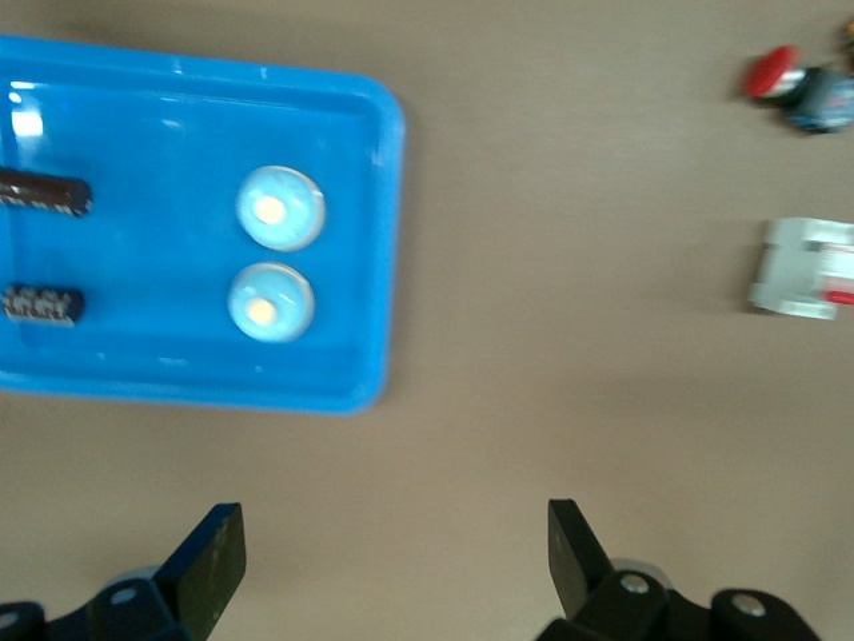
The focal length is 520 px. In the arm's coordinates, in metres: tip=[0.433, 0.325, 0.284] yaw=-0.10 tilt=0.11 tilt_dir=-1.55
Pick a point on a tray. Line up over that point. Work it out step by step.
Tray: at (164, 132)
Where the gripper would land: (409, 316)
Gap right in the image ≈ -0.187 m
Gap up in the image ≈ 0.151 m
Image right, in the arm's axes = (cos(yaw), sin(yaw)) = (cos(-0.10), sin(-0.10)) = (0.995, -0.100)
Image up, in the arm's axes = (-sin(yaw), cos(yaw)) = (0.100, 0.995)
Move = gap right × image right + gap up × image up = -0.187 × (0.995, -0.100) + 0.151 × (0.100, 0.995) = (-0.171, 0.169) m
Goal = tip + move = (0.433, 0.325) + (-0.171, 0.169) = (0.262, 0.494) m
Distance to move = √((-0.171)² + 0.169²) = 0.240 m
Lined up before the move (within 0.02 m)? 0.240 ≥ 0.02, so no
